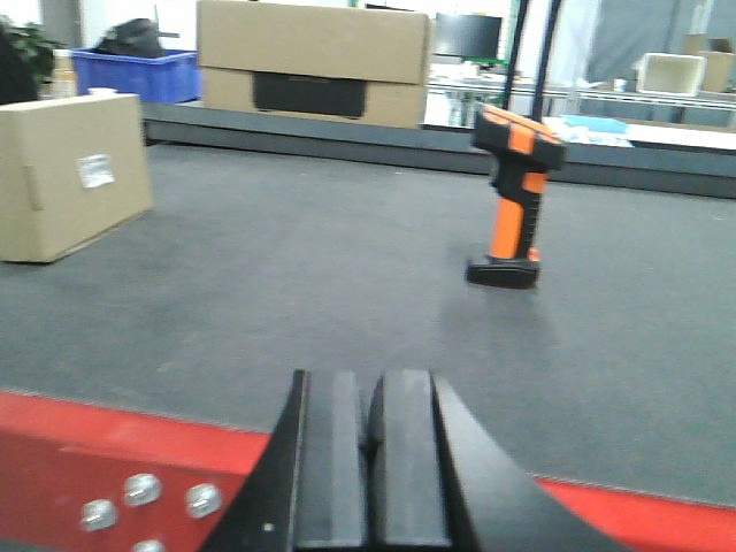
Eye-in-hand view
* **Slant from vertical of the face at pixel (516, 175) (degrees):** 4°
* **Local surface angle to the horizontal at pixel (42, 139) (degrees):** 86°
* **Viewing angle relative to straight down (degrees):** 68°
